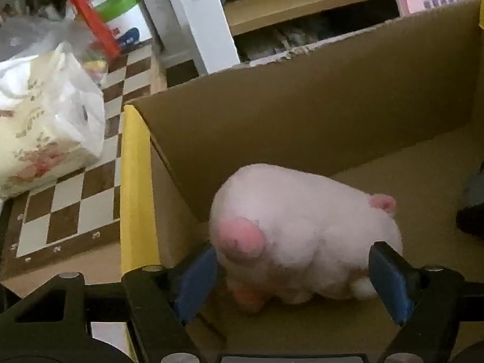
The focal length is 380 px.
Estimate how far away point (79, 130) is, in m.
0.253
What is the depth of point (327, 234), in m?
0.188
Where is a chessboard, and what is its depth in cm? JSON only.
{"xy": [68, 195], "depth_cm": 26.0}
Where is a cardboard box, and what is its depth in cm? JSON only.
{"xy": [318, 92], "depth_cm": 23.0}
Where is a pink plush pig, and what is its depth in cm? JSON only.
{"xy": [303, 230], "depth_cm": 18.4}
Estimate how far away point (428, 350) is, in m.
0.062
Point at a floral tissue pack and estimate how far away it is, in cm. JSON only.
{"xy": [27, 133], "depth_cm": 22.7}
